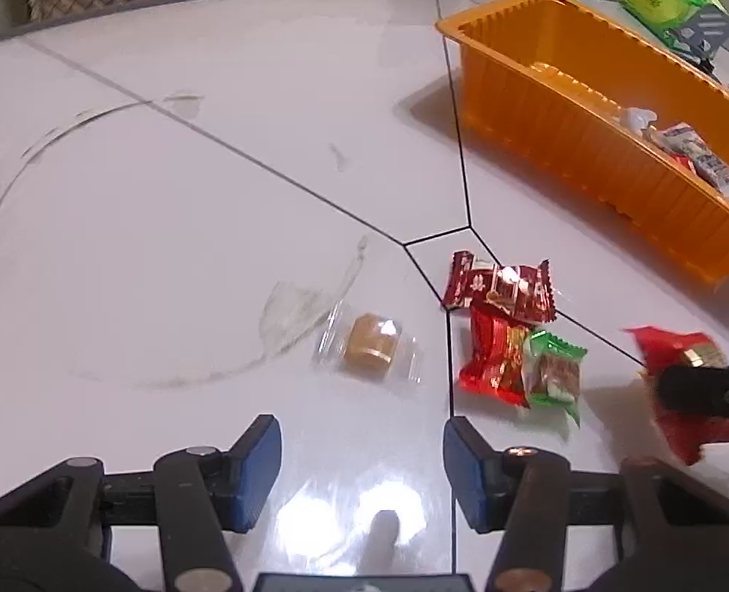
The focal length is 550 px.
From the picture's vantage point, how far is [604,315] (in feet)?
0.93

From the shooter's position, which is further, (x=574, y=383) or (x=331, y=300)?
(x=331, y=300)

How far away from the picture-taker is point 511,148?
361 millimetres

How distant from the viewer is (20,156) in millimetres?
285

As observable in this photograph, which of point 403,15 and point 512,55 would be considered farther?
point 403,15

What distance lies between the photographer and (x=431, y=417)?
23.0cm

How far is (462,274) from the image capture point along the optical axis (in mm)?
271

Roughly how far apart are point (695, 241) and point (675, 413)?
16.1 cm

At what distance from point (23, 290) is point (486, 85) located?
0.30 meters

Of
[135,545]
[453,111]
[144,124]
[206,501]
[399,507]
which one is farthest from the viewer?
[453,111]

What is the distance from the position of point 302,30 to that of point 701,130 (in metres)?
0.36

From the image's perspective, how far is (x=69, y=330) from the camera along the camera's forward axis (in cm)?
22.4

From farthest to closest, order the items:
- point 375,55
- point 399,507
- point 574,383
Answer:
1. point 375,55
2. point 574,383
3. point 399,507

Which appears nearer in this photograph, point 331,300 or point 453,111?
point 331,300

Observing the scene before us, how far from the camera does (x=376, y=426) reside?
22.3cm

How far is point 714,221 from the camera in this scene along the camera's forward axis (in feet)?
0.92

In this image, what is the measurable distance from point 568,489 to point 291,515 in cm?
13.3

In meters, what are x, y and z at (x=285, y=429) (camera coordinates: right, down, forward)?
(-0.032, 0.054, 0.215)

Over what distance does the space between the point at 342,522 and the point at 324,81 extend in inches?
11.88

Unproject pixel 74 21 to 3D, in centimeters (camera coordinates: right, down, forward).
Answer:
(-26.1, -24.6, 39.5)

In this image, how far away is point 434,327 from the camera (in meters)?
0.26

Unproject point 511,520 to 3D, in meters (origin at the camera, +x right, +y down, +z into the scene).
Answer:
(0.023, 0.036, 0.080)

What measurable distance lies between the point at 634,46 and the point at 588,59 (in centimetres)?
4.7
